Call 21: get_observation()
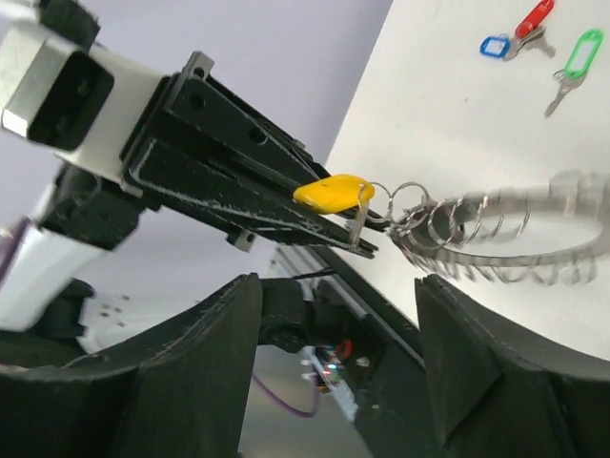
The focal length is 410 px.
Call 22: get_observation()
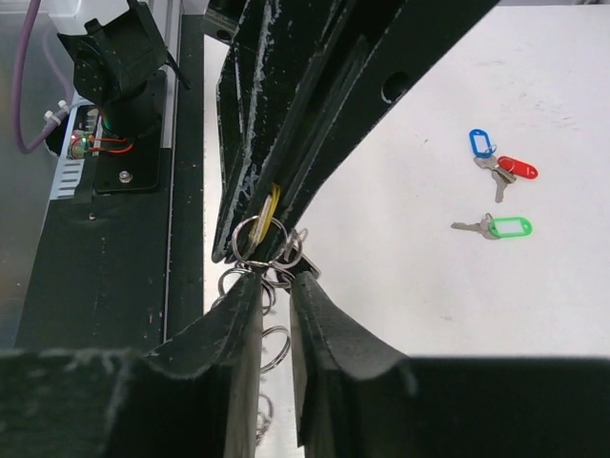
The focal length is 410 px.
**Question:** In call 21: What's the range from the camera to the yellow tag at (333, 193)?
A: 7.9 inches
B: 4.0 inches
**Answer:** A

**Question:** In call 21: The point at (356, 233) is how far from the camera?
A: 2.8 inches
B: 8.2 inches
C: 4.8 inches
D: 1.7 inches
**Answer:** B

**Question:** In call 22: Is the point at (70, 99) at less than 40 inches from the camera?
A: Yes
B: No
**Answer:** A

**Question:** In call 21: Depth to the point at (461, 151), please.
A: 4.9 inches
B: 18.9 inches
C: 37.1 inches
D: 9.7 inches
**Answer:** B

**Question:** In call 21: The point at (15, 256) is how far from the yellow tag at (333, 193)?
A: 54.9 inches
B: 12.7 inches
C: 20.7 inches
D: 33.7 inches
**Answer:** B

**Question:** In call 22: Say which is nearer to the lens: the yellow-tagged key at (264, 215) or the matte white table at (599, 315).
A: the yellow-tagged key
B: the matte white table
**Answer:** A

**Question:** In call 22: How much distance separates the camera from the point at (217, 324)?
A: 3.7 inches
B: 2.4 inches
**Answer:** A

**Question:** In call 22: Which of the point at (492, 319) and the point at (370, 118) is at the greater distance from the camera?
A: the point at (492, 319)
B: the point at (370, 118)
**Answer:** A

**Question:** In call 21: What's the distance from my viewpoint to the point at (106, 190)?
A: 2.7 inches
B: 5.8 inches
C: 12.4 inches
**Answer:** C

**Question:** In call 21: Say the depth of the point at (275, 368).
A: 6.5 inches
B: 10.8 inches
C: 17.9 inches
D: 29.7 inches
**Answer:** D

